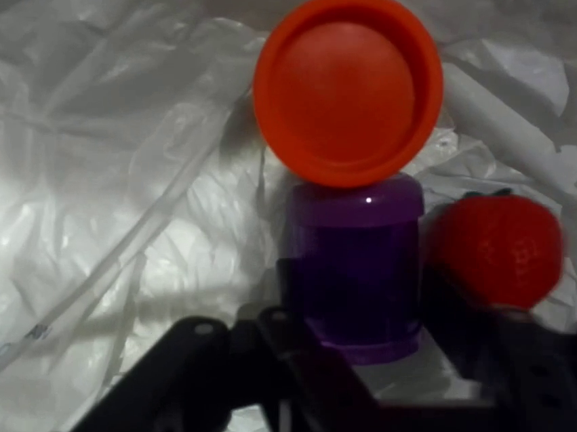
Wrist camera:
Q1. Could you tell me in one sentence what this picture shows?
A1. A black gripper reaches toward a few colourful objects, including a purple container, a round orange-red piece and a rounded red item, on crinkled whitish plastic.

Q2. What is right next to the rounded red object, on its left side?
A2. The purple jar is next to it on the left.

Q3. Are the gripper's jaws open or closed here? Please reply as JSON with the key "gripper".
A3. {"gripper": "open"}

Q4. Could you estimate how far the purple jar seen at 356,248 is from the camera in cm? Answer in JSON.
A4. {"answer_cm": 14.5}

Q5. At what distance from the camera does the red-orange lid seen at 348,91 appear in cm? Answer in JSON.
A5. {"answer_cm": 13.0}

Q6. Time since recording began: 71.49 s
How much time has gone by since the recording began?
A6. 71.49 s have gone by since the recording began.

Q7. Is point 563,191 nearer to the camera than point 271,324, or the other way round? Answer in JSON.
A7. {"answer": "point 271,324"}

